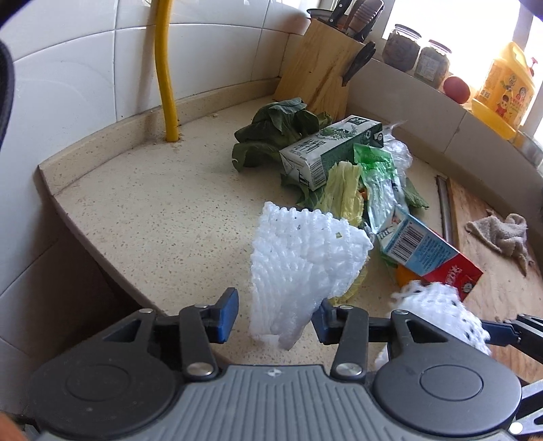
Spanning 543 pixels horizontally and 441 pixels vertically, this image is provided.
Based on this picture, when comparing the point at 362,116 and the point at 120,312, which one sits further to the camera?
the point at 362,116

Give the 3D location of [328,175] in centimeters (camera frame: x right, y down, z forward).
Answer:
(6.0, -6.5, 26.5)

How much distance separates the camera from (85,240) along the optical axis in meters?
0.195

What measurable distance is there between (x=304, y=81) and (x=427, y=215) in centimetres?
37.1

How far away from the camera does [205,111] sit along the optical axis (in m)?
0.399

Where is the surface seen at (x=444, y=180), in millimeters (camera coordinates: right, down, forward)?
(366, -116, 441)

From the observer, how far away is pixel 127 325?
7.4cm

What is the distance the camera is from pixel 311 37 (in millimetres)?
402

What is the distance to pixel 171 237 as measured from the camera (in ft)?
0.716

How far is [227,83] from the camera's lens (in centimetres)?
42.8

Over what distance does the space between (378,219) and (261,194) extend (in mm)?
136

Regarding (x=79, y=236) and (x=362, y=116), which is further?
(x=362, y=116)

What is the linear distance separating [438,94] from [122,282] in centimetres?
65.9

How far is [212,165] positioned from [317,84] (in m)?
0.322

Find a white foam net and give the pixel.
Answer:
[302, 261]

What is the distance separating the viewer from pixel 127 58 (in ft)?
0.726

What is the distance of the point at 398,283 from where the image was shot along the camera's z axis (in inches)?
8.47
